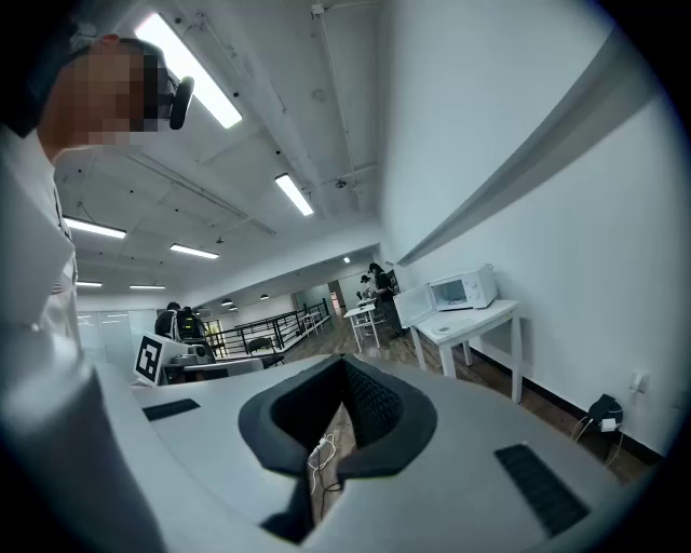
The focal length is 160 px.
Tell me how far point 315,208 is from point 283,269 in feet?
5.822

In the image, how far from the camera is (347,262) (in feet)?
15.505

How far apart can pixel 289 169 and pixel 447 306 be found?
298.5 cm

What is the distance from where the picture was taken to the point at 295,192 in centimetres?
232.2

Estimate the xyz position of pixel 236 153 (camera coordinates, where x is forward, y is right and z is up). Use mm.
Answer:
(1756, -1568, 1746)

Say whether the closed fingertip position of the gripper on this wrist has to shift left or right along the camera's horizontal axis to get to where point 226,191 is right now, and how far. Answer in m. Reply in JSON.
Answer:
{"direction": "left", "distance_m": 2.157}

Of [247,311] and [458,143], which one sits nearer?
[458,143]

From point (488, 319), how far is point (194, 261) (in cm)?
702.6

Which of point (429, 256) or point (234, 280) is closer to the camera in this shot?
point (429, 256)

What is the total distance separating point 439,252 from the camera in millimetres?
1847

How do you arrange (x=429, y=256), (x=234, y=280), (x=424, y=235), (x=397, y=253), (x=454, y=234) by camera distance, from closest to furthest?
(x=454, y=234)
(x=424, y=235)
(x=429, y=256)
(x=397, y=253)
(x=234, y=280)

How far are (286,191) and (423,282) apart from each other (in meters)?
2.712

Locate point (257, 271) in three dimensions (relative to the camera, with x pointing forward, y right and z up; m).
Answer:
(4.231, -2.483, 0.114)

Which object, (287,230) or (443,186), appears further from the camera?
(287,230)

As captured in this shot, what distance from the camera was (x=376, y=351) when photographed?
2.685 meters

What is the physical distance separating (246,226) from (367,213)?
10.250 feet

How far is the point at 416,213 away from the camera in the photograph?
5.896 ft

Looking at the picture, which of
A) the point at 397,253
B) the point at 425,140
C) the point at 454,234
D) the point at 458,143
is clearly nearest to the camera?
the point at 458,143

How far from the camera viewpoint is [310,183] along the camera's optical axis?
274.4 centimetres

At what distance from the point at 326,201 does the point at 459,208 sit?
2999 millimetres

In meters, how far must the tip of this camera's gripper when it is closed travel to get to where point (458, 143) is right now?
1.288

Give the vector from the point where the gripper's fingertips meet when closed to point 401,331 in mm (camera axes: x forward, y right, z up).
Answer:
(2985, 1100, -1057)

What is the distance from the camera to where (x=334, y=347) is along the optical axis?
3610 millimetres

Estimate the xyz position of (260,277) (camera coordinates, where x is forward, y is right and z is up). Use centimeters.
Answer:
(421.0, -236.8, -3.7)

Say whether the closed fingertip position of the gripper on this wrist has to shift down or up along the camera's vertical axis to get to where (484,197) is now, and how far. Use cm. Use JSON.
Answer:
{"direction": "up", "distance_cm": 60.6}

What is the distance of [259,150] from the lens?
1867 millimetres

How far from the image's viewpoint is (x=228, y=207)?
8.796 ft
